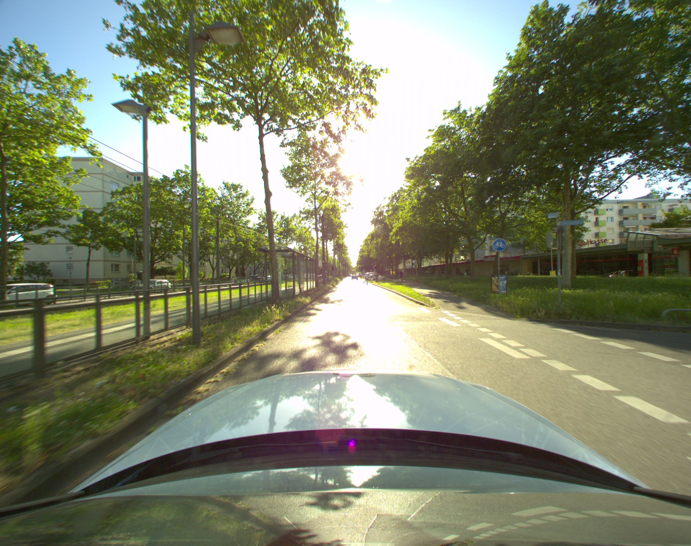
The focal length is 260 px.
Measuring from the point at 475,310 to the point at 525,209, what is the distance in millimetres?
17578

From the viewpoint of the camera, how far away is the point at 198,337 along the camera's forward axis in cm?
500

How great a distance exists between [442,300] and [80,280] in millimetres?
55411

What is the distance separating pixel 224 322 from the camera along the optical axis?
22.4ft

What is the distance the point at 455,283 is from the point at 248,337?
19.5m

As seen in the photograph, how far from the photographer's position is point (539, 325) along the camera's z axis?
7.29 metres

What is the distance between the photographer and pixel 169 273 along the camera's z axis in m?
50.4

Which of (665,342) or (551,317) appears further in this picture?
(551,317)

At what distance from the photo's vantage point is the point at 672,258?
2800cm

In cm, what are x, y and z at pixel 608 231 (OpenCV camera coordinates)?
(6387, -971, 6399)

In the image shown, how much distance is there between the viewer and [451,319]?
28.0ft

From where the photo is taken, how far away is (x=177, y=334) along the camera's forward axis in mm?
5356

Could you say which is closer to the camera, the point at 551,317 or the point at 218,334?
the point at 218,334

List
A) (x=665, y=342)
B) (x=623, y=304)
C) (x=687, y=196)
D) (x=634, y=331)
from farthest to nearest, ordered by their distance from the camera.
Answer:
(x=687, y=196)
(x=623, y=304)
(x=634, y=331)
(x=665, y=342)

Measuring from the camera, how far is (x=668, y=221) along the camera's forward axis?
145 feet

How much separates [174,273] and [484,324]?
57.3 meters

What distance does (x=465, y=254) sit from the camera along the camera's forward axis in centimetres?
5260

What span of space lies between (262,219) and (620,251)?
51.0 m

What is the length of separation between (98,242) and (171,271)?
14142mm

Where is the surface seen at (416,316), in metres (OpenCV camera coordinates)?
(2.33, 1.57, 9.07)

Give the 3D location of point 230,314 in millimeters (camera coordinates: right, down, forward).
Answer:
(-3634, 1302, 7862)

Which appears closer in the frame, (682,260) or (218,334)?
(218,334)

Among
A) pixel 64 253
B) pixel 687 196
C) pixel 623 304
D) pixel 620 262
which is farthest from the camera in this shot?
pixel 64 253
